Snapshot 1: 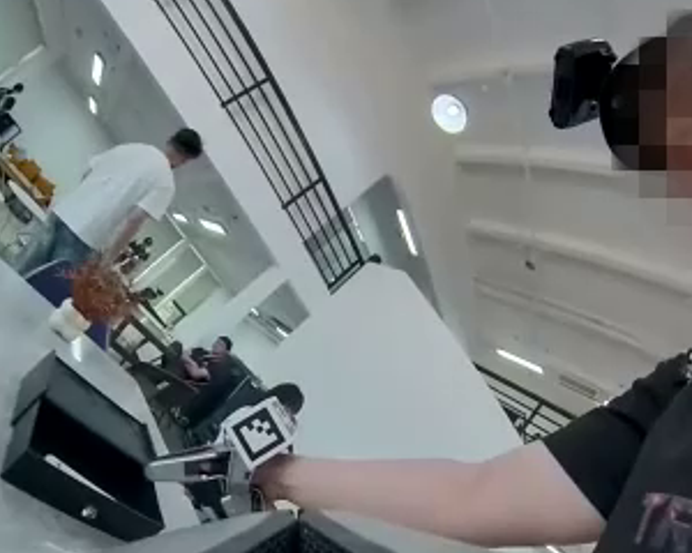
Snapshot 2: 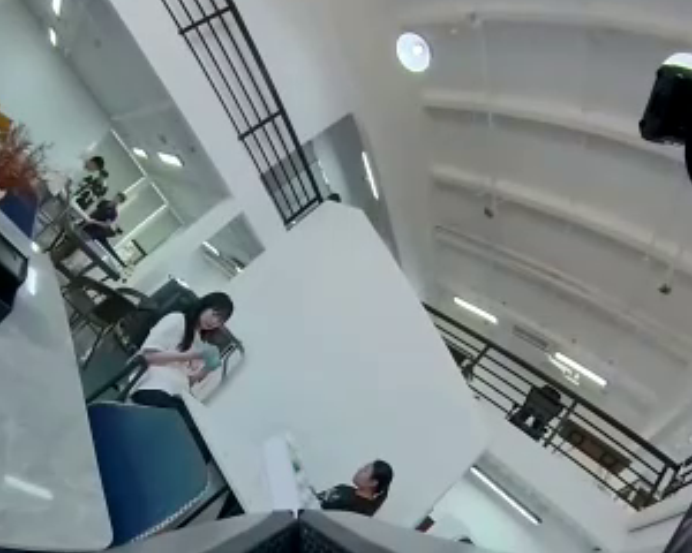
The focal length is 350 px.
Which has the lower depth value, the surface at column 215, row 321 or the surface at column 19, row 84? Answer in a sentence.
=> Of the two, the surface at column 215, row 321 and the surface at column 19, row 84, the one nearest the camera is the surface at column 215, row 321.
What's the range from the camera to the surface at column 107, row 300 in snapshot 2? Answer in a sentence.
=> The distance between the lens and the surface at column 107, row 300 in snapshot 2 is 6.7 feet.
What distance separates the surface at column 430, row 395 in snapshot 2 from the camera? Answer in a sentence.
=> The picture puts the surface at column 430, row 395 in snapshot 2 at a depth of 9.2 feet.
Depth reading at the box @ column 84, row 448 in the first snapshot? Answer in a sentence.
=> The distance from the camera to the box @ column 84, row 448 in the first snapshot comes out to 1.3 feet.
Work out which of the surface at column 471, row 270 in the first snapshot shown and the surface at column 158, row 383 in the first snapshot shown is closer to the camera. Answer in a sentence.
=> Depth-wise, of the surface at column 471, row 270 in the first snapshot shown and the surface at column 158, row 383 in the first snapshot shown, the nearer is the surface at column 158, row 383 in the first snapshot shown.
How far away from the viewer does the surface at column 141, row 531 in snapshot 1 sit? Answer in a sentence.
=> From the lens, the surface at column 141, row 531 in snapshot 1 is about 1.2 feet away.
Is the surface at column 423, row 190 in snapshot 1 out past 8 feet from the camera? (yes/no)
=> yes
